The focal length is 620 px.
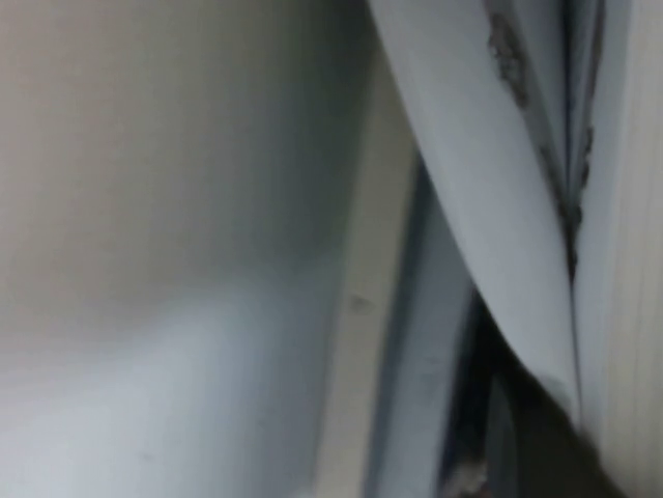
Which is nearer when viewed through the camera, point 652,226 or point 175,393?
point 652,226

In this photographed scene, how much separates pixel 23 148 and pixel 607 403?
0.09m

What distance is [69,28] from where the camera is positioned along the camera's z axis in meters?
0.09

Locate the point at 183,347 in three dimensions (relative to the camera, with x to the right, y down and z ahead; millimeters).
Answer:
(-29, 18, 127)

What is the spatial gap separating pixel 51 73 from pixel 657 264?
8.9cm

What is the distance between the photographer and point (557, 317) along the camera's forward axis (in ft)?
0.34

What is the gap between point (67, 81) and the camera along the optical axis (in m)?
0.09

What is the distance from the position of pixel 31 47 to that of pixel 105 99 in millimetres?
13

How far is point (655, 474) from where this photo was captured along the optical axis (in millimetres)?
87

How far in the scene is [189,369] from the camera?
129 millimetres

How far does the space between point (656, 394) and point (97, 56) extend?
3.68 inches

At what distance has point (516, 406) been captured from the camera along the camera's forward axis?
0.314 ft

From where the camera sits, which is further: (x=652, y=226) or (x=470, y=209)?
(x=470, y=209)

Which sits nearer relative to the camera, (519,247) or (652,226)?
(652,226)

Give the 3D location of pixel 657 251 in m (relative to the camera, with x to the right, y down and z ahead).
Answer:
(0.045, -0.001, 0.086)

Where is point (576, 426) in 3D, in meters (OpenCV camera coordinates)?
(0.036, 0.024, 0.090)

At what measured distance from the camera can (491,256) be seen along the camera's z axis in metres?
0.11

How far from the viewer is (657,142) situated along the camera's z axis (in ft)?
0.28

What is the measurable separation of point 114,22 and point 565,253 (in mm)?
82

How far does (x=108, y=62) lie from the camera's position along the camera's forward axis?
9.7cm
